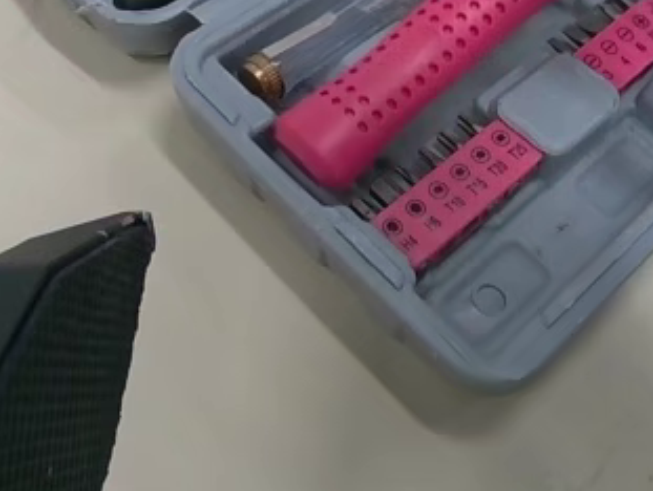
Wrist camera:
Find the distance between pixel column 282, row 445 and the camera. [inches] Looking through the camera, pixel column 282, row 445 is about 7.2 in away.
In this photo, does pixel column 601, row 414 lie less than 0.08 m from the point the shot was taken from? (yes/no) No
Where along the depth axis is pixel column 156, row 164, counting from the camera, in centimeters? The depth of pixel column 156, row 164 is 21.4 cm.
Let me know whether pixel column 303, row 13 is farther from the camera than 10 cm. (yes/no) Yes
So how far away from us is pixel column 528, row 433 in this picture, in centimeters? In this image, the depth of pixel column 528, row 433 is roughly 18.5 cm.
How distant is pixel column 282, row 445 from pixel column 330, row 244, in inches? The direct distance between pixel column 330, row 244 and pixel column 282, row 445 works out to 1.7 in.
